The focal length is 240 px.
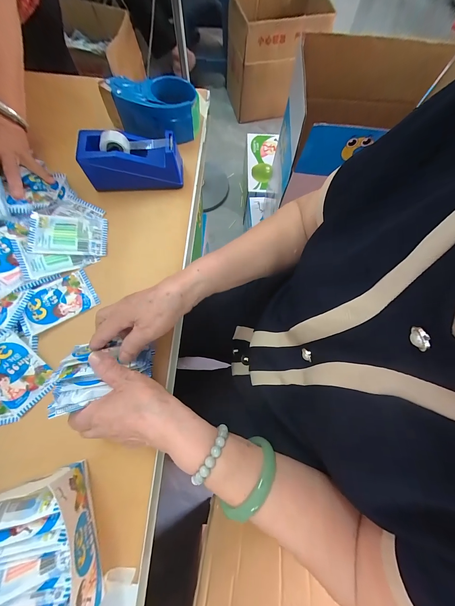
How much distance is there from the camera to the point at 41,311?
1.137 feet

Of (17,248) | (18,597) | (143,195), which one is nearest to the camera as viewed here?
(18,597)

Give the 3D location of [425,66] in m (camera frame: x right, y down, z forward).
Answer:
(0.417, -0.498, 0.507)

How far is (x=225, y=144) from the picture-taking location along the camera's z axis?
1203 millimetres

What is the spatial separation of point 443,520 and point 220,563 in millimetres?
403

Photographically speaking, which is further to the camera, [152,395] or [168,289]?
[168,289]

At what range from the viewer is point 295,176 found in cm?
51.2

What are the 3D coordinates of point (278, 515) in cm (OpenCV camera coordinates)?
(4.7, 19.6, 22.2)

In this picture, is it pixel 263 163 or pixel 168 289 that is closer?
pixel 168 289

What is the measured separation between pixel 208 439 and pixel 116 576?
0.718 feet

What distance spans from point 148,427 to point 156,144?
0.389 meters

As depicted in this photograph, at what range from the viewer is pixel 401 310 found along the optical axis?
180 mm

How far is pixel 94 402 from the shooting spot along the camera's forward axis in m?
0.260

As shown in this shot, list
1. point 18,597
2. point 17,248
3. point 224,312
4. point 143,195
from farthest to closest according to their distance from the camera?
point 224,312
point 143,195
point 17,248
point 18,597

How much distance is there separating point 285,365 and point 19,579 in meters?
0.347

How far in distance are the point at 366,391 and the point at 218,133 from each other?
1421 millimetres

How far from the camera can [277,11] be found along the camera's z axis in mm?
1022

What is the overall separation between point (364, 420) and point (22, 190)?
53.8cm

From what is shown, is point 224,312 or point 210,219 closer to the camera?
point 224,312

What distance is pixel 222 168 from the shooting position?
1.167 m

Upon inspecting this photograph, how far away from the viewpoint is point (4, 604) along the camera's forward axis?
0.746ft

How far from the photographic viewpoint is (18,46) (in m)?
0.386

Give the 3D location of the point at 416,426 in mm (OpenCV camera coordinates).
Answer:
(129, 84, 164)
